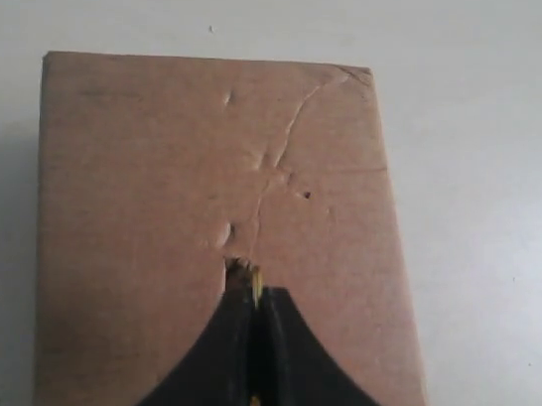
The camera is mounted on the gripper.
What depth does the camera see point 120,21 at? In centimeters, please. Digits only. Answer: 29.5
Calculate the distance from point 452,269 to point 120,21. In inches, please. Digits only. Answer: 10.2
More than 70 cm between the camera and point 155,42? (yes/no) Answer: no
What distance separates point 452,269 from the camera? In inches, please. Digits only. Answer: 12.6
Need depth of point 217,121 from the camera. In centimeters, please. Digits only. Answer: 18.6
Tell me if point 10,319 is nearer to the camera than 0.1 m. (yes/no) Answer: no
